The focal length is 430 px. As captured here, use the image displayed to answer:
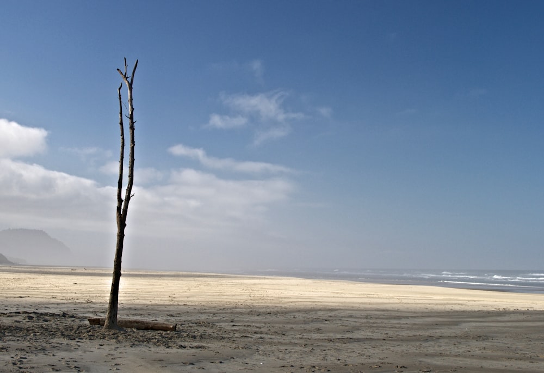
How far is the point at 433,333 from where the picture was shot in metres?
11.7

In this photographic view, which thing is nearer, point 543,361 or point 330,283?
point 543,361

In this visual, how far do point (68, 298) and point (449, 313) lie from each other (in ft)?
48.3

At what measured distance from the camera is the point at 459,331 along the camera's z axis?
12.2 metres

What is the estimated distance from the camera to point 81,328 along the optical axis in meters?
9.41

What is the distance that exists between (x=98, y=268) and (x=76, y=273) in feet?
79.1

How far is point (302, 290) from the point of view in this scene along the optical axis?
28.0 m

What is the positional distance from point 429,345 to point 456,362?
66.0 inches

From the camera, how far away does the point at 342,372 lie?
7094 millimetres

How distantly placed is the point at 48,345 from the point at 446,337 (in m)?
9.28

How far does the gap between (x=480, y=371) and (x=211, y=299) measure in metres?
12.9

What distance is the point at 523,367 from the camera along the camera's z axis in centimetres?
802

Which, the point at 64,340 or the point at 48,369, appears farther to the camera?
the point at 64,340

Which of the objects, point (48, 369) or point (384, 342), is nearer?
point (48, 369)

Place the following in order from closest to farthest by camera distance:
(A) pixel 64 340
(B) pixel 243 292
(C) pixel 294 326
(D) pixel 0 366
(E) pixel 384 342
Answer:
(D) pixel 0 366
(A) pixel 64 340
(E) pixel 384 342
(C) pixel 294 326
(B) pixel 243 292

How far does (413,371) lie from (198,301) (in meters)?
11.5

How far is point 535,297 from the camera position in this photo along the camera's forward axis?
99.7ft

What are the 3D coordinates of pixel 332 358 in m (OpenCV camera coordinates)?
(1.14, 3.26, 8.13)

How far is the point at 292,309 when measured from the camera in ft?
51.7

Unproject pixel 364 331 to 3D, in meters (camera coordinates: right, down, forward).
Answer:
(2.50, 3.89, 11.51)

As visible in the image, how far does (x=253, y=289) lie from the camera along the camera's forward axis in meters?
26.4

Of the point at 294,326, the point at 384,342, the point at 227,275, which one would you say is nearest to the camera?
the point at 384,342

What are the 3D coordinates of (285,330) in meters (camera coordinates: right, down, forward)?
(0.36, 3.73, 11.08)
